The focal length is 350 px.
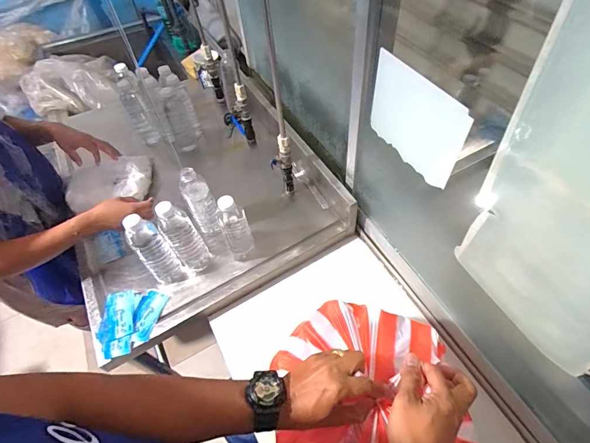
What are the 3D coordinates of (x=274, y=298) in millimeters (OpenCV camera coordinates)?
(-47, 183, 858)

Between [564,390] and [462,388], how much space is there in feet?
1.40

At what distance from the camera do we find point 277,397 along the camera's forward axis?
1.512 feet

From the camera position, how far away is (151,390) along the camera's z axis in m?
0.43

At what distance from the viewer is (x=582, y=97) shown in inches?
11.78

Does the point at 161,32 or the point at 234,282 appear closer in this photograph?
the point at 234,282

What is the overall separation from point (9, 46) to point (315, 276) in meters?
1.46

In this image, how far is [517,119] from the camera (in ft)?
1.23

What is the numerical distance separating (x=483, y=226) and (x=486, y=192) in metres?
0.06

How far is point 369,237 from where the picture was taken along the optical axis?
0.88 meters

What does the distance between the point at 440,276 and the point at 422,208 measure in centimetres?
18.8

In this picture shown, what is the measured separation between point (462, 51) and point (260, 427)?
0.75 meters

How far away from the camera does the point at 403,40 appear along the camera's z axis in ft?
2.55

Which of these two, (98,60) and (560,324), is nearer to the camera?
(560,324)

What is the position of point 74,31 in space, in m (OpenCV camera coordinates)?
(-0.942, -0.822, 1.508)

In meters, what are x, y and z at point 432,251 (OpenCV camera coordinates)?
(0.381, 0.083, 0.939)

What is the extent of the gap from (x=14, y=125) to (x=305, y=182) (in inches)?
29.88

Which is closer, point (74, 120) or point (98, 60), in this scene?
point (74, 120)

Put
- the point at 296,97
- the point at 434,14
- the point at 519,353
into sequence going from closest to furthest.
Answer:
the point at 434,14, the point at 519,353, the point at 296,97

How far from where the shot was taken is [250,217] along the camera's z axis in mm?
948

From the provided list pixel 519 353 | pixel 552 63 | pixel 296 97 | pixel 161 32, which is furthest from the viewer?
pixel 161 32

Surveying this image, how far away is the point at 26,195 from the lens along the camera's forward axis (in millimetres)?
850

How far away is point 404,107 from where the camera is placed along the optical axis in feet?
1.84
